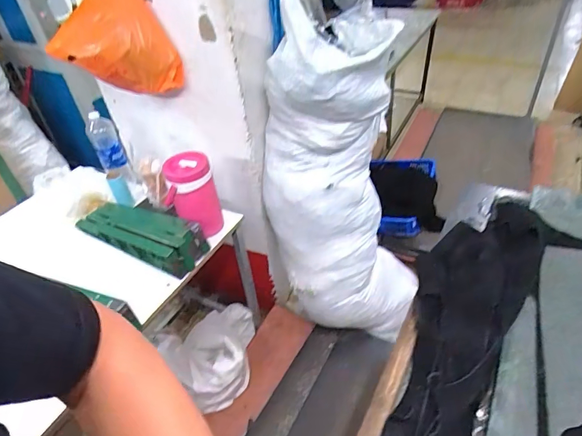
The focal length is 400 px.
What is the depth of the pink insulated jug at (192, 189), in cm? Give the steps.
Endpoints: (185, 151), (207, 237)
Physical span ≈ 28.2 cm
Apparent span = √((207 − 185)² + (237 − 151)²) = 89 px
Depth = focal length × physical span ÷ apparent span = 400 × 28.2 ÷ 89 = 126.7 cm
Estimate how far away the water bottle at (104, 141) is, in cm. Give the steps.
Endpoints: (91, 111), (118, 168)
Physical span ≈ 22.8 cm
Apparent span = √((118 − 91)² + (168 − 111)²) = 63 px
Depth = focal length × physical span ÷ apparent span = 400 × 22.8 ÷ 63 = 144.8 cm
